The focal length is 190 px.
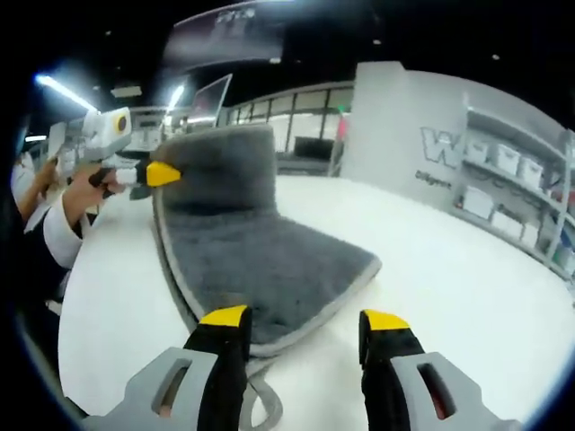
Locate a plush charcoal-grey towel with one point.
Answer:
[260, 251]

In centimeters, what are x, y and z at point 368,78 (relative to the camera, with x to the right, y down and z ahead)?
(110.0, -232.7, 226.2)

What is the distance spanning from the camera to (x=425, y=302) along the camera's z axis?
0.174 meters

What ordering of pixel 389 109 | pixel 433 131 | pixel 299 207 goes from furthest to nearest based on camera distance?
pixel 389 109, pixel 433 131, pixel 299 207

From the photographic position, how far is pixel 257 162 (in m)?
0.254

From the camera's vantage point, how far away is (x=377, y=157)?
2599mm

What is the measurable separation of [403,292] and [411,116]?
9.606ft

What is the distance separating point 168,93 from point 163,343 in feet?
18.649

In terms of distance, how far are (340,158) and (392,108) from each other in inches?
46.75

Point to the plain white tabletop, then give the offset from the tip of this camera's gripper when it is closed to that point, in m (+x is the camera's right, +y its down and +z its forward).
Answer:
(449, 260), offset (0.276, 0.016, 0.152)

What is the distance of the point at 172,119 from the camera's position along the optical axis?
3.648 metres

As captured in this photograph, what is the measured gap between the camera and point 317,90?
3489 millimetres

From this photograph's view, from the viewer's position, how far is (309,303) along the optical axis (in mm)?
132

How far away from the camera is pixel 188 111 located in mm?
3776

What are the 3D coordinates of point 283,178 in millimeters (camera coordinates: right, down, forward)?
(-70, -191, 788)

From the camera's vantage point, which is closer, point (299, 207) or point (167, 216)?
point (167, 216)

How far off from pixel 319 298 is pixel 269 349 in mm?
59

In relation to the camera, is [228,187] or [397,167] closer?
[228,187]

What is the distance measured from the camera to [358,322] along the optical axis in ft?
0.480
